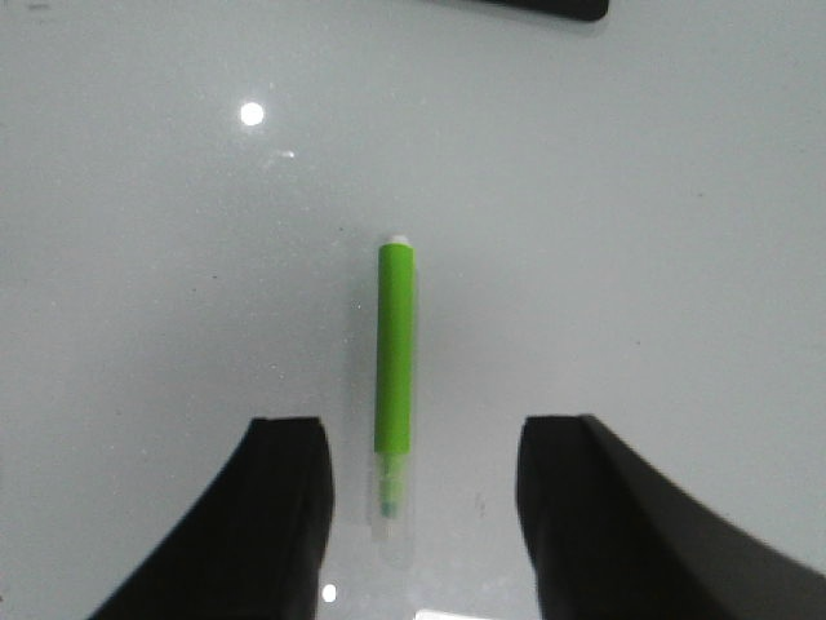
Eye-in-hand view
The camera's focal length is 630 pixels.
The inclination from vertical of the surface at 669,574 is 15°.
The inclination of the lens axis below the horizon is 77°.
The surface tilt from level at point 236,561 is 60°.
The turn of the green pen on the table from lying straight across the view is 90°.
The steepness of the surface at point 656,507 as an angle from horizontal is 65°.
